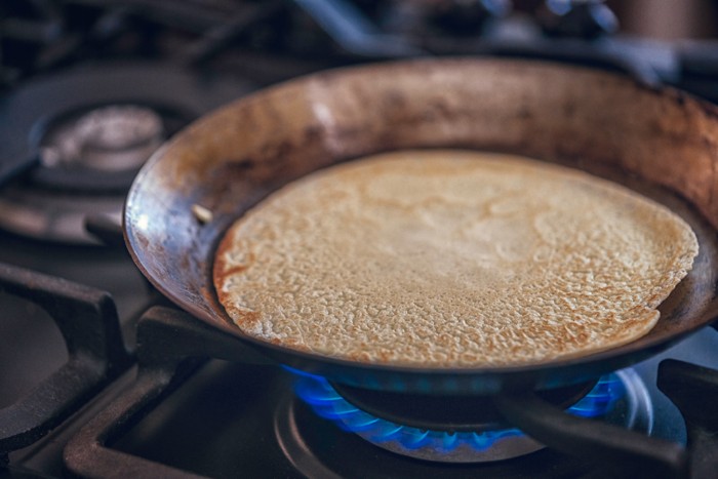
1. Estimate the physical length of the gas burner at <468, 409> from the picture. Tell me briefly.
Looks like 12.6 centimeters.
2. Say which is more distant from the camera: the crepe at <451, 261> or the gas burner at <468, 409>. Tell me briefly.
Looks like the crepe.
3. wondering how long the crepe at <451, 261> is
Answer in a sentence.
My estimate is 21.2 centimeters.
